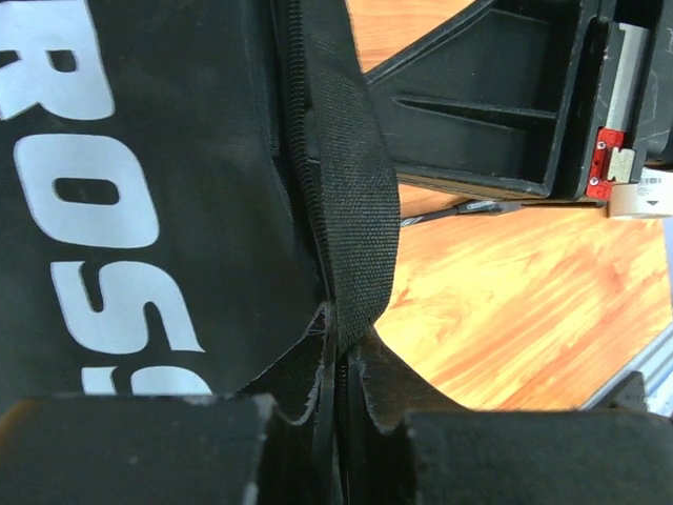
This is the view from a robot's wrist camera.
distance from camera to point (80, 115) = 214 mm
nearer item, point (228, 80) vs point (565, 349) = point (228, 80)
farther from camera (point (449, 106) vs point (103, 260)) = point (103, 260)
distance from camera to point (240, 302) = 244 mm
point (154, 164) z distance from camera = 229 mm
